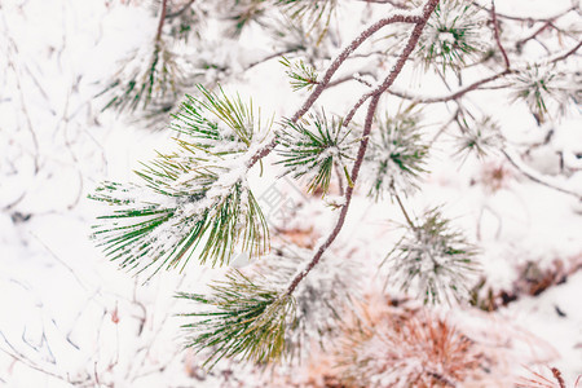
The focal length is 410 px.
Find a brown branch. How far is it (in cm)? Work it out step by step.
Pixel: (348, 199)
Edge pixels: (291, 292), (379, 96)
Size in the image = √((379 - 291)² + (292 - 96)²) = 215 px
Real size ≈ 20.0 cm
Distance from the camera = focal length · real size / size in the image = 410 · 20.0 / 215 = 38.1 cm
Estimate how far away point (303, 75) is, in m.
0.333
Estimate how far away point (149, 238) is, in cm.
29.8
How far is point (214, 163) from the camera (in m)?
0.314
